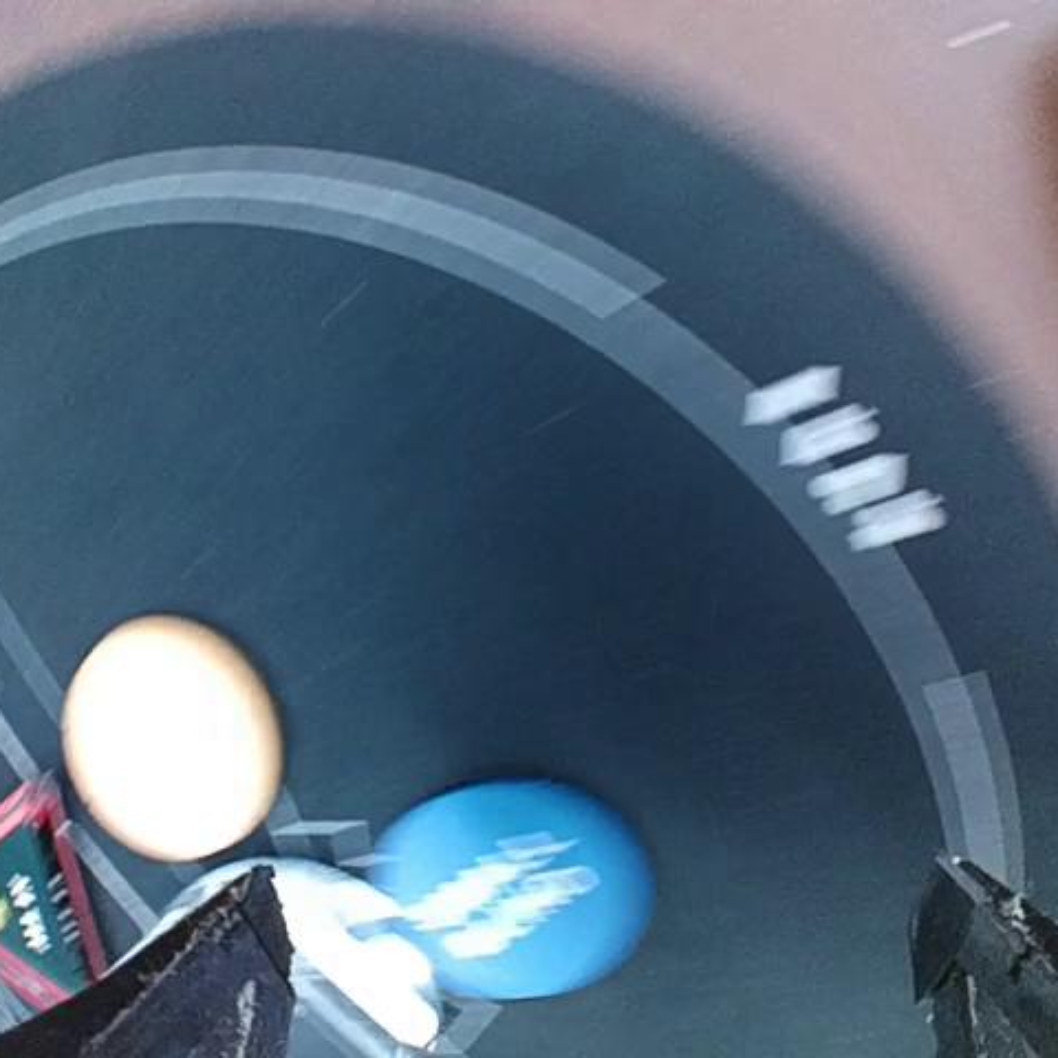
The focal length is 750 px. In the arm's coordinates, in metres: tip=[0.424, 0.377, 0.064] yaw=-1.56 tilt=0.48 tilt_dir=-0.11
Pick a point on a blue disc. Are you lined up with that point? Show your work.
Blue disc: pixel (510, 889)
Going straight down, the gripper lands at: (595, 830)
Offset right in the picture ≈ -0.016 m
Offset up in the picture ≈ -0.013 m
Picture right, in the arm's axes = (cos(yaw), sin(yaw)) = (cos(-1.56), sin(-1.56)) = (0.011, -1.000)
Picture up, in the arm's axes = (-sin(yaw), cos(yaw)) = (1.000, 0.011)
Move = offset right × picture right + offset up × picture up = -0.016 × (0.011, -1.000) + (-0.013) × (1.000, 0.011) = (-0.013, 0.016) m
Target = tip + move = (0.424, 0.377) + (-0.013, 0.016) = (0.411, 0.393) m
Distance to move = √((-0.013)² + 0.016²) = 0.021 m
Lined up (within 0.02 m)? 0.021 ≥ 0.02, so no
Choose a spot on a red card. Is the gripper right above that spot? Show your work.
Red card: pixel (3, 893)
Going straight down, the gripper lands at: (595, 830)
Offset right in the picture ≈ -0.138 m
Offset up in the picture ≈ -0.028 m
Picture right, in the arm's axes = (cos(yaw), sin(yaw)) = (cos(-1.56), sin(-1.56)) = (0.011, -1.000)
Picture up, in the arm's axes = (-sin(yaw), cos(yaw)) = (1.000, 0.011)
Move = offset right × picture right + offset up × picture up = -0.138 × (0.011, -1.000) + (-0.028) × (1.000, 0.011) = (-0.030, 0.138) m
Target = tip + move = (0.424, 0.377) + (-0.030, 0.138) = (0.394, 0.515) m
Distance to move = √((-0.030)² + 0.138²) = 0.141 m
Lined up (within 0.02 m)? 0.141 ≥ 0.02, so no
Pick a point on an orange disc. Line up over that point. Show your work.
Orange disc: pixel (170, 735)
Going straight down, the gripper lands at: (595, 830)
Offset right in the picture ≈ -0.083 m
Offset up in the picture ≈ 0.017 m
Picture right, in the arm's axes = (cos(yaw), sin(yaw)) = (cos(-1.56), sin(-1.56)) = (0.011, -1.000)
Picture up, in the arm's axes = (-sin(yaw), cos(yaw)) = (1.000, 0.011)
Move = offset right × picture right + offset up × picture up = -0.083 × (0.011, -1.000) + 0.017 × (1.000, 0.011) = (0.016, 0.083) m
Target = tip + move = (0.424, 0.377) + (0.016, 0.083) = (0.440, 0.460) m
Distance to move = √(0.016² + 0.083²) = 0.085 m
Lined up to begin with (within 0.02 m)? 0.085 ≥ 0.02, so no
